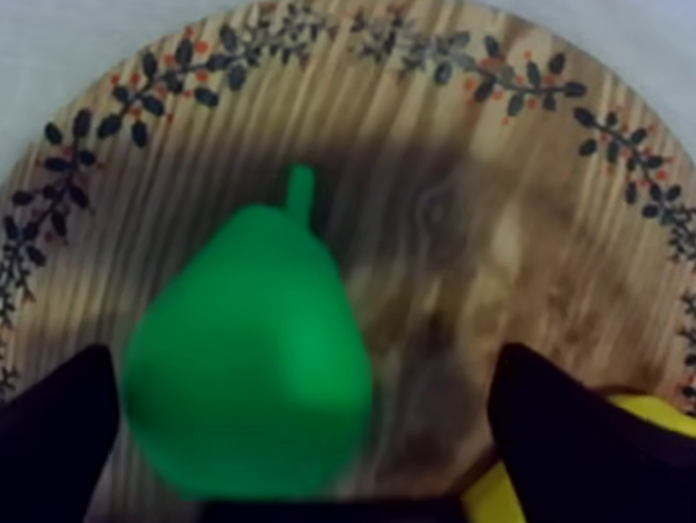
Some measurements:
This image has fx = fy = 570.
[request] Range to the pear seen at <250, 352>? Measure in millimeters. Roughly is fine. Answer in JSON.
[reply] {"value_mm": 130}
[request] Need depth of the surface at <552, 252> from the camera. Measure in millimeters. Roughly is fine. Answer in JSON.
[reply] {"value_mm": 194}
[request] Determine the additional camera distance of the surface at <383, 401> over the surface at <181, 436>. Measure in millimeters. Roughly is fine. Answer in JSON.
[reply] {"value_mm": 67}
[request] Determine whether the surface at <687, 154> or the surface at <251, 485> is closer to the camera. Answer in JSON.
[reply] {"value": "surface at <251, 485>"}
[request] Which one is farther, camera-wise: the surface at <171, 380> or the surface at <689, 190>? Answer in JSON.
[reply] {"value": "surface at <689, 190>"}
